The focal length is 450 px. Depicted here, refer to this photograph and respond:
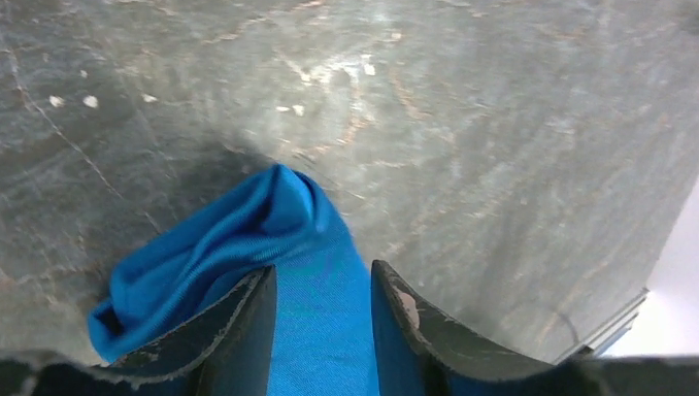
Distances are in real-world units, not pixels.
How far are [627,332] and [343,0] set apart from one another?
77.8 cm

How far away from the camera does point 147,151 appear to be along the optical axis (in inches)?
4.57

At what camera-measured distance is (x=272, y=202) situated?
142mm

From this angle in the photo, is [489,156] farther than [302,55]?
Yes

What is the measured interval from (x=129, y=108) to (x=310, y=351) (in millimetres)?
115

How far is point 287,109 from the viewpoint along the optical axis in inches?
5.54

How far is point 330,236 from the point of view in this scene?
162 millimetres

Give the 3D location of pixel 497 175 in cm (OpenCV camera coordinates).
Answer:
(8.0, -1.2, 24.6)

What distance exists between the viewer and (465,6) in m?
0.177

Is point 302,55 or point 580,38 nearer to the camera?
point 302,55

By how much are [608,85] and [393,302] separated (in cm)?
26.5

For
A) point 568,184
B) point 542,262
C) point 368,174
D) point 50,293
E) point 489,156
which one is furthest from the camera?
point 542,262

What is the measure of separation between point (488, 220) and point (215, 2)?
19.5 centimetres

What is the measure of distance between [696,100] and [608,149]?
18.2 centimetres

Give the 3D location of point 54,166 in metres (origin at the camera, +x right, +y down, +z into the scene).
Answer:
(-0.071, -0.008, 0.103)

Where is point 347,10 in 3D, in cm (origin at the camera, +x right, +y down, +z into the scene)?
(-0.1, -5.9, 14.2)

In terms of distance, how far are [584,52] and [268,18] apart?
203 millimetres

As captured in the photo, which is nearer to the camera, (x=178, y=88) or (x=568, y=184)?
(x=178, y=88)

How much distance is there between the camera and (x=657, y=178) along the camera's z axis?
467mm

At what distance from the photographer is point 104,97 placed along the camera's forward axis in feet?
0.344

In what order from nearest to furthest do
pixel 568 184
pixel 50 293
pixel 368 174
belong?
pixel 50 293 < pixel 368 174 < pixel 568 184

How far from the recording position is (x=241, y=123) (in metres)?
0.132

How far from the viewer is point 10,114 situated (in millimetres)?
93
